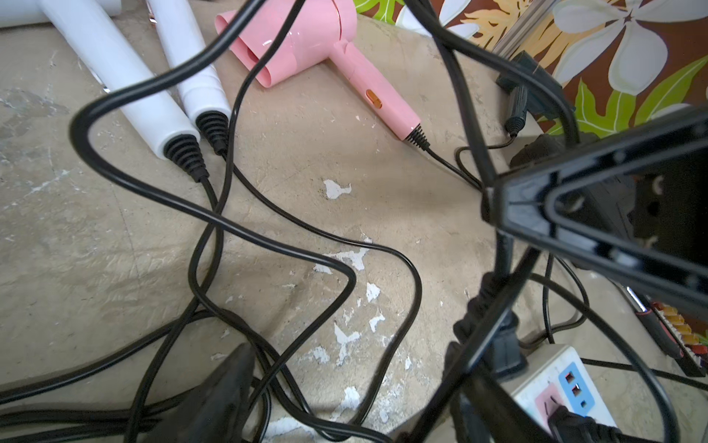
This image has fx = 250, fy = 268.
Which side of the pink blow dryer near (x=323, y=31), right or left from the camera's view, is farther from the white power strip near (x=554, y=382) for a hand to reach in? left
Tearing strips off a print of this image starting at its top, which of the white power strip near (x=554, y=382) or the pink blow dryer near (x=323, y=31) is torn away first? the pink blow dryer
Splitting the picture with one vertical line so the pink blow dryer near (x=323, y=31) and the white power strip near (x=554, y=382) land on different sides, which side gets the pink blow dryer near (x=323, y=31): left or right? left
